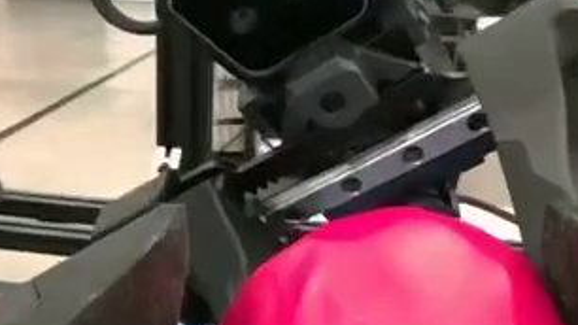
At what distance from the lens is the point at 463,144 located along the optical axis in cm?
16.5

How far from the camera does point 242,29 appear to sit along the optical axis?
157 millimetres

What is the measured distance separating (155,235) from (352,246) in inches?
1.20

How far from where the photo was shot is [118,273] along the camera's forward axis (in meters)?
0.08

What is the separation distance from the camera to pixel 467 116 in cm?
16.2

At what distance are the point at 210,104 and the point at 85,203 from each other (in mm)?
193

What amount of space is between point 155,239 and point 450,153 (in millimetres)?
100

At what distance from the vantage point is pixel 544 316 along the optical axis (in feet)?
0.30

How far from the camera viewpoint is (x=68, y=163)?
259.5 centimetres

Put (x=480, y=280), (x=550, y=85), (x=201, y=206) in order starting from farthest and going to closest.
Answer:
(x=201, y=206) → (x=550, y=85) → (x=480, y=280)

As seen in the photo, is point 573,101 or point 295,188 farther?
point 295,188

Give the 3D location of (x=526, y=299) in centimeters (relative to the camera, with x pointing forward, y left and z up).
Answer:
(9.3, -3.6, -2.0)

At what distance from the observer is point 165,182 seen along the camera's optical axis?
0.18 metres

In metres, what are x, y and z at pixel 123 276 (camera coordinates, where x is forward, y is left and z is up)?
(0.079, 0.021, -0.014)

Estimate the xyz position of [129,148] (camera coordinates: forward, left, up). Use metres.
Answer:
(2.779, 0.713, 0.067)

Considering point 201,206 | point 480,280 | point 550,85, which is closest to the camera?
point 480,280

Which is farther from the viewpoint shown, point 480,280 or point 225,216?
point 225,216

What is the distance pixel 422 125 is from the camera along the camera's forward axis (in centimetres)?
16.8

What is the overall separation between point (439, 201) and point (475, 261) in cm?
8.3

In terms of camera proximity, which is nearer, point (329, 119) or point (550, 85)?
point (550, 85)

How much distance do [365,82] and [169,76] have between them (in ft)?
1.01

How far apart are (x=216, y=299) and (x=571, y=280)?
82 mm

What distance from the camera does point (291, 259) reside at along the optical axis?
0.327ft
